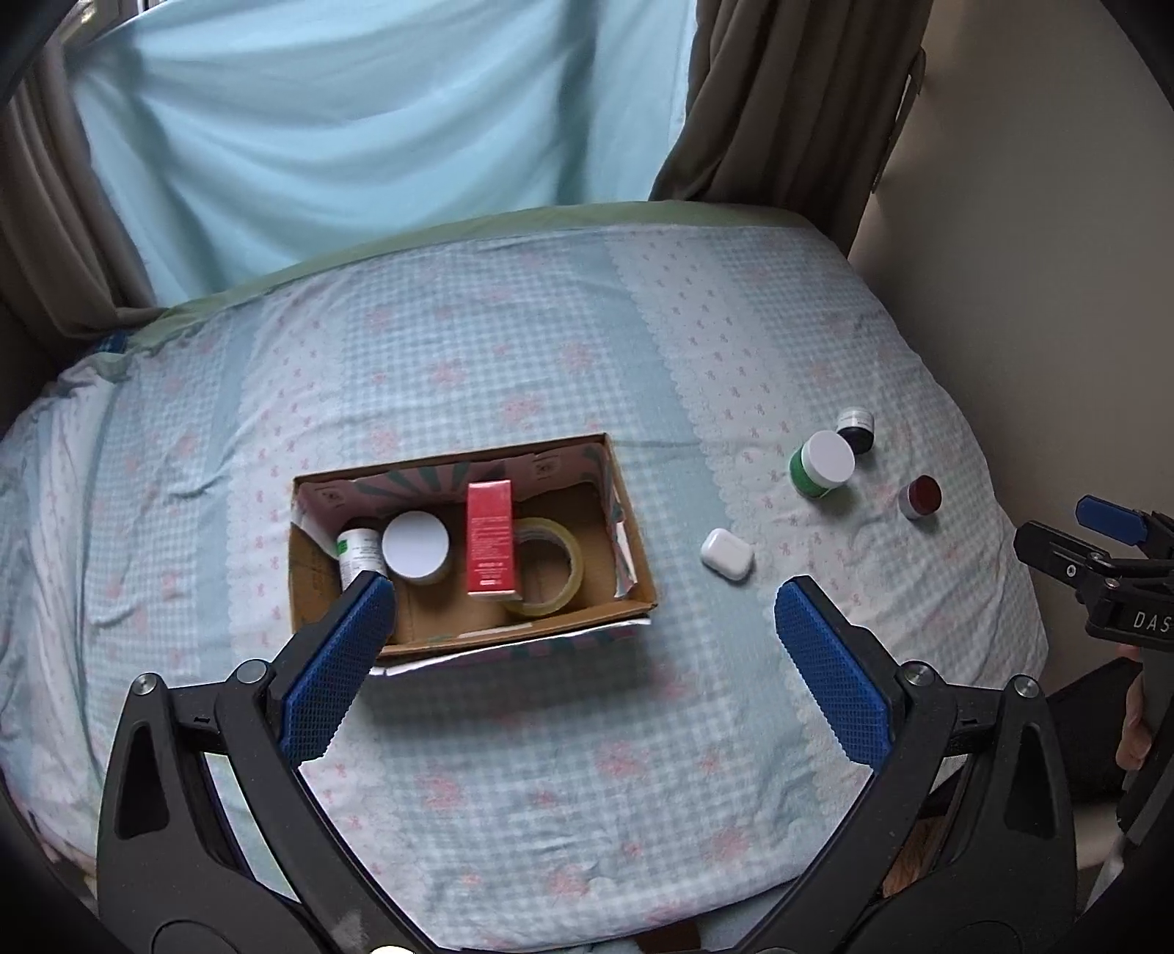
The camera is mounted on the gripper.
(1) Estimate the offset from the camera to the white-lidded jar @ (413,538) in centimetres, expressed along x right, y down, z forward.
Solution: (-16.9, 8.6, 40.9)
